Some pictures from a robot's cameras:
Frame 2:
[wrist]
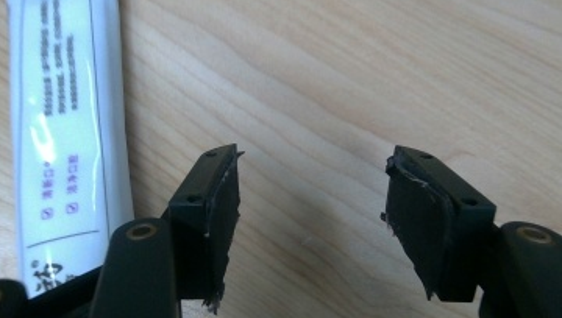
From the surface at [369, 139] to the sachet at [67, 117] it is 0.11 m.
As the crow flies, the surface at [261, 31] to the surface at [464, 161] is 0.10 m.
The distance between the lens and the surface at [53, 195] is 0.10 m.
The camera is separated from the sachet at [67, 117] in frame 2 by 0.11 m.
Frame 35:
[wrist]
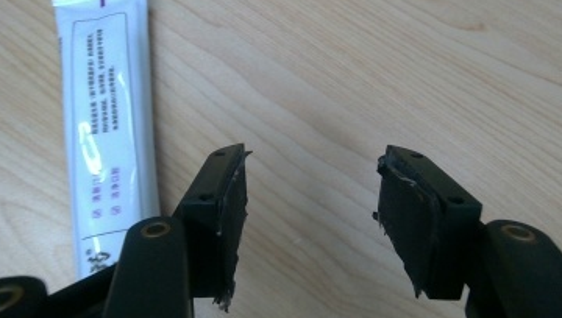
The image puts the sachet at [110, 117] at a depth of 0.14 m.
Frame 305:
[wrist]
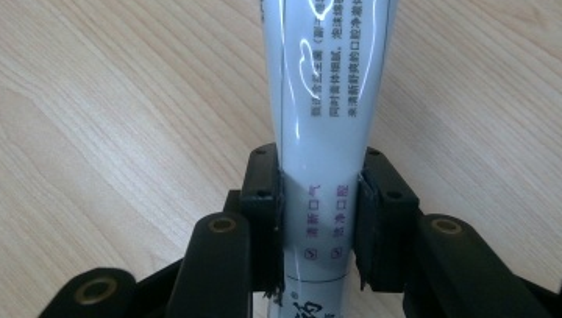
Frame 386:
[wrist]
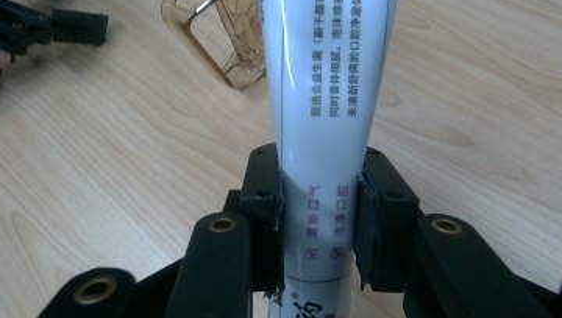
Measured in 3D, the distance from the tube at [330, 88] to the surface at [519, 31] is 0.22 m.
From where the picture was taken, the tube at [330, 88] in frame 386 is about 0.08 m away.
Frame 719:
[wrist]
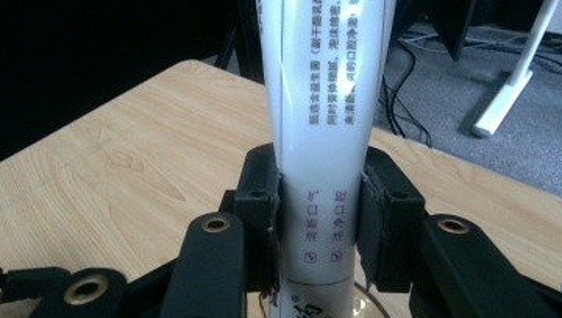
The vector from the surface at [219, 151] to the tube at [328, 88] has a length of 0.31 m.
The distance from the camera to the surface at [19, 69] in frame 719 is 0.78 m.
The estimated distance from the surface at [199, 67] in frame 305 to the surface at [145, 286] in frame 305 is 0.13 m.
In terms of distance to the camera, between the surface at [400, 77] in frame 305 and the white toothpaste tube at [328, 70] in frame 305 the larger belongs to the surface at [400, 77] in frame 305.
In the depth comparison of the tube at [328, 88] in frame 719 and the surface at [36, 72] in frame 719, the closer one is the tube at [328, 88] in frame 719.
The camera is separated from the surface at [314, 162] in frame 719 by 0.08 m.
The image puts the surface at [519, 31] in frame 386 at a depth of 0.23 m.
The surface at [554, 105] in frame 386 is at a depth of 0.20 m.
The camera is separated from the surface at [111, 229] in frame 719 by 0.32 m.
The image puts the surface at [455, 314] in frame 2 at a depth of 0.12 m.
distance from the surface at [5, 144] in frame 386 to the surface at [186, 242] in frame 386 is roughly 0.17 m
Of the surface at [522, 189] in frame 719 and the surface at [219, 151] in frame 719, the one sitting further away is the surface at [219, 151] in frame 719.
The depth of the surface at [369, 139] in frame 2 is 0.14 m.
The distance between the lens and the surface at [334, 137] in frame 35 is 0.17 m.
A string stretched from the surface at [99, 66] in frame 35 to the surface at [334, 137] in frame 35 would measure 0.11 m.
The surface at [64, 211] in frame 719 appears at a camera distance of 0.34 m.
